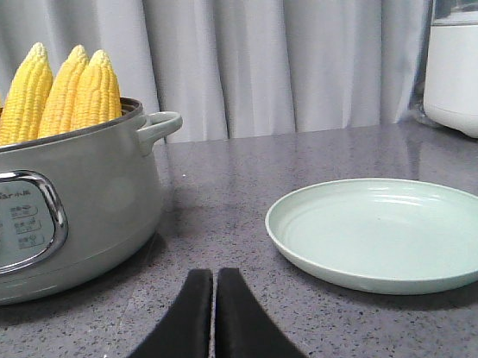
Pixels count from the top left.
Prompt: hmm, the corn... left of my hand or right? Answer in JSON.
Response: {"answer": "left"}

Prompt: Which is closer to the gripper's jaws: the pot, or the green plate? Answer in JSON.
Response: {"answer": "pot"}

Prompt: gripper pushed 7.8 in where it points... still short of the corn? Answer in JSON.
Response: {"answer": true}

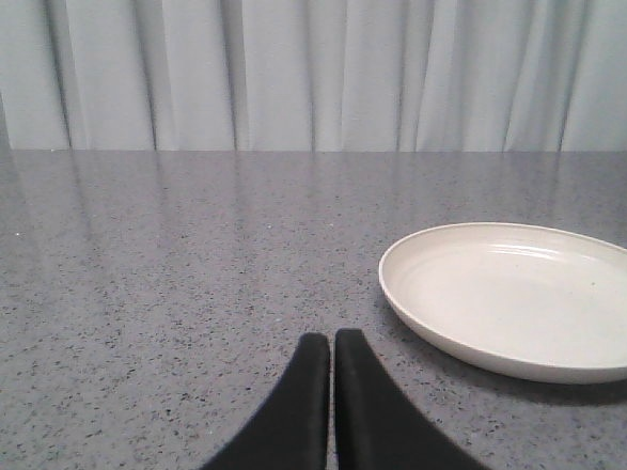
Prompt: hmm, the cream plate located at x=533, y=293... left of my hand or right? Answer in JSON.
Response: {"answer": "right"}

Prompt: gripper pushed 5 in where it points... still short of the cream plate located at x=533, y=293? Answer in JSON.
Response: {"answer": true}

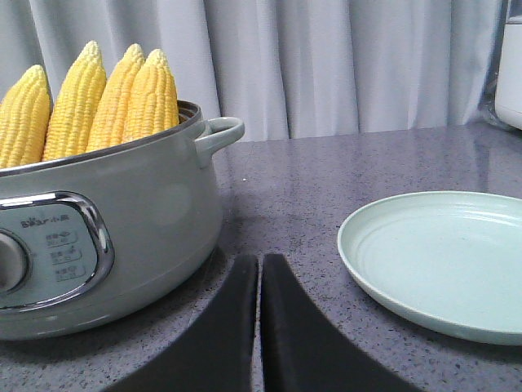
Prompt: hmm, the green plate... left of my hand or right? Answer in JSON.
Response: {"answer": "right"}

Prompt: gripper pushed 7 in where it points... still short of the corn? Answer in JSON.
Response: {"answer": true}

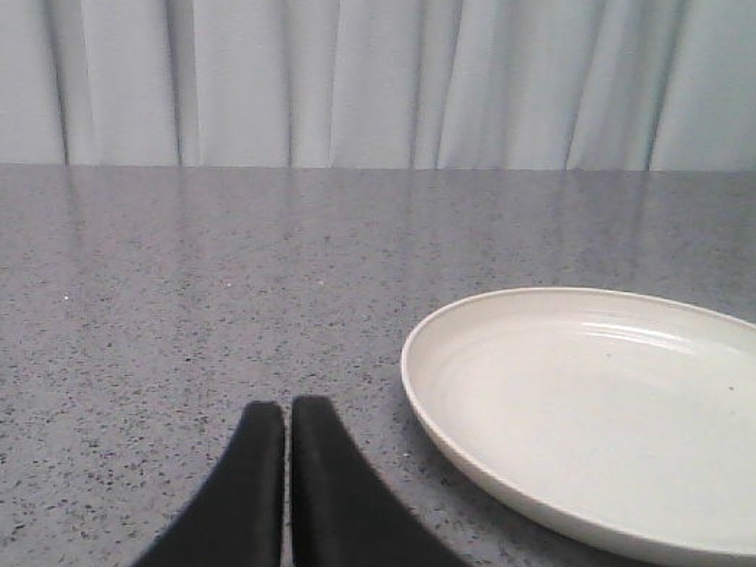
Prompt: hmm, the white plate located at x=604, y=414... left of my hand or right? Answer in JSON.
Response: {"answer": "right"}

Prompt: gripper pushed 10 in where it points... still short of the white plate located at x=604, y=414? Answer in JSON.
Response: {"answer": false}

